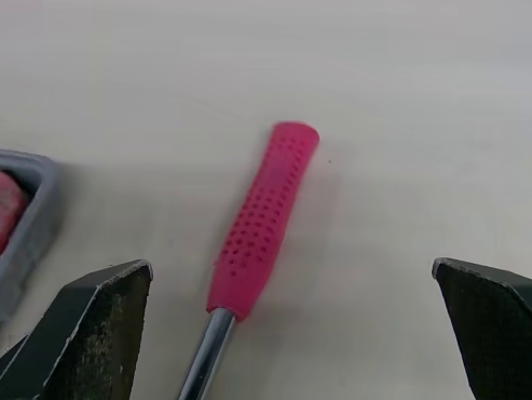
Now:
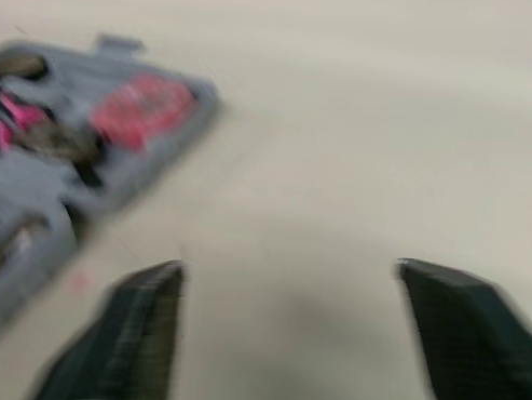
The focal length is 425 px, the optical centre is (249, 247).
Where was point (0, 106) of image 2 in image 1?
out of view
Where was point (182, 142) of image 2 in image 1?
[23, 281]
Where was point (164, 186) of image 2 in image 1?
hidden
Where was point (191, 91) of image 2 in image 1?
[16, 179]
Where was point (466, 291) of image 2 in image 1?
on the gripper
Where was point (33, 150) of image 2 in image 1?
out of view
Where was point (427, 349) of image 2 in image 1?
on the gripper
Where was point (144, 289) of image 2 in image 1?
on the gripper
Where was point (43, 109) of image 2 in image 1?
out of view
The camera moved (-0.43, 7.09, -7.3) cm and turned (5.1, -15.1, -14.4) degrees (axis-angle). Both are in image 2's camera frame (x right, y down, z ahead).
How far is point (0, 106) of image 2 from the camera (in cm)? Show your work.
In image 1: out of view, so can't triangulate
Depth by eye ≈ 27.1 cm
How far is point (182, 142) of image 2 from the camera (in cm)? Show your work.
In image 1: (23, 281)
Lens distortion: small
Corrected for the turn = (23, 281) rotated by (-5.1, 15.1, 14.4) degrees = (144, 275)
Disparity in y = 275 − 142 = 133 px
Pixels from centre = 275 − 247 = 28 px
Depth = (focal length × move down − pixels from centre × move ahead) ÷ disparity = (425 × 7.09 − 28 × (-7.3)) ÷ 133 = (3013.25 − (-204.4)) ÷ 133 = 3217.65 ÷ 133 = 24.2 cm
